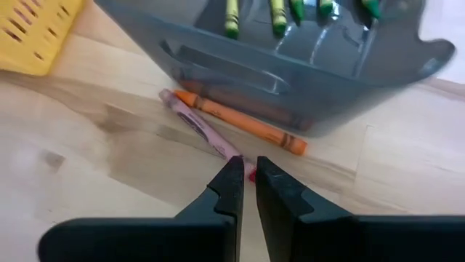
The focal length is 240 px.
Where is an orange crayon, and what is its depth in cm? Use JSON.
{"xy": [277, 137], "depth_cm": 14.4}
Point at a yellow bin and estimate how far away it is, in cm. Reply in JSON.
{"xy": [36, 20], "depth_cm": 16.2}
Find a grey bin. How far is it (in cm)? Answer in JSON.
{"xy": [302, 79], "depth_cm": 7.9}
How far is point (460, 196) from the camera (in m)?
0.127
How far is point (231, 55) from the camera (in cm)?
8.3
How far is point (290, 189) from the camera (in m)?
0.073
